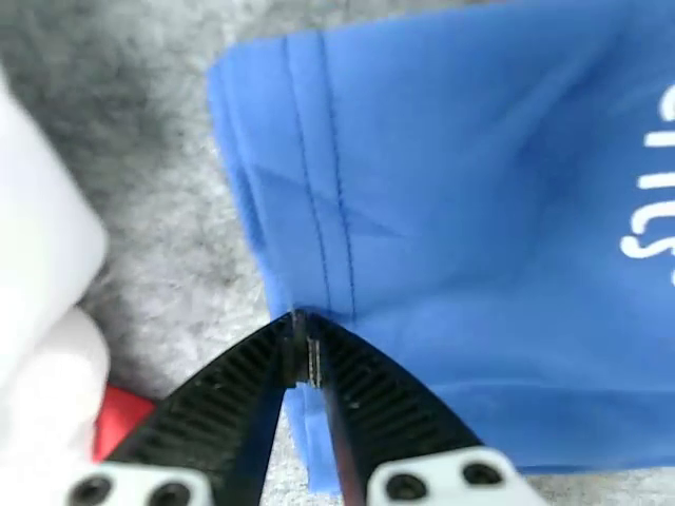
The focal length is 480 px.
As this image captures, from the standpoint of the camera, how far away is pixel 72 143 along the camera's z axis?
0.114 meters

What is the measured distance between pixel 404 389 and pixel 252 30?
0.082 metres

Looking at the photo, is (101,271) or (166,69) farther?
(101,271)

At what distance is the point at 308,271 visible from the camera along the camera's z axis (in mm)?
130

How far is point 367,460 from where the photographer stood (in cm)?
8.1

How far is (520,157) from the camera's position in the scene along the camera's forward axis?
0.376 feet

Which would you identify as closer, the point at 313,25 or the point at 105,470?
the point at 105,470

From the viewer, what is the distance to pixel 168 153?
117 mm

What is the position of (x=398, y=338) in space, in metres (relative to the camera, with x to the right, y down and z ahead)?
(0.022, 0.027, 0.142)

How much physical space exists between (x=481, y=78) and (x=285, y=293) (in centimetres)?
7.3

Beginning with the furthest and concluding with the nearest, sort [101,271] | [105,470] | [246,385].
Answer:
[101,271], [246,385], [105,470]

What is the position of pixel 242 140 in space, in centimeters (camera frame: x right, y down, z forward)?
(-1.9, -2.4, 11.0)

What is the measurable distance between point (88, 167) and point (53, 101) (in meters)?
0.016

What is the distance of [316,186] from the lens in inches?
4.58

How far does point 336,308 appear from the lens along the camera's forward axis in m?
0.136

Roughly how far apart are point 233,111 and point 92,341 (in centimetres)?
8.0

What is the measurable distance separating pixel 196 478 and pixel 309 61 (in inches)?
3.20

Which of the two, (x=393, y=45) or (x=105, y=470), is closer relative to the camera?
(x=105, y=470)

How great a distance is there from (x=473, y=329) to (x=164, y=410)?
8.9 cm

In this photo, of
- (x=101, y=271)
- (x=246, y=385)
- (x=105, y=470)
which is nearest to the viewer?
(x=105, y=470)

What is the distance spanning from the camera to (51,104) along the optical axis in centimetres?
10.9

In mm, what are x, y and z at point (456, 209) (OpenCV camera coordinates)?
(33, -9, 120)

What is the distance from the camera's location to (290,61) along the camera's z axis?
102 mm
